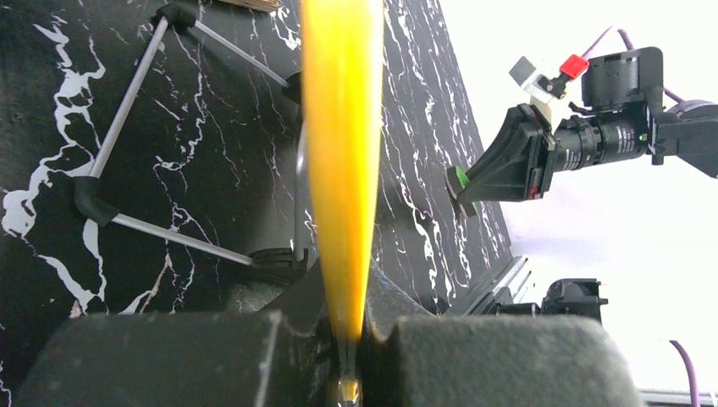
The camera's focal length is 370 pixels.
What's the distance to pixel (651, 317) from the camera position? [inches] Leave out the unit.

27.3

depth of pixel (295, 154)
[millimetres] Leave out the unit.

308

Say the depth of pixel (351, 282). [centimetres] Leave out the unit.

6.5

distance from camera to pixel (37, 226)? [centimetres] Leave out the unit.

16.2

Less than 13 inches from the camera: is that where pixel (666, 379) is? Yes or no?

no

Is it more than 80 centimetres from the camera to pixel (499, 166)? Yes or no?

no

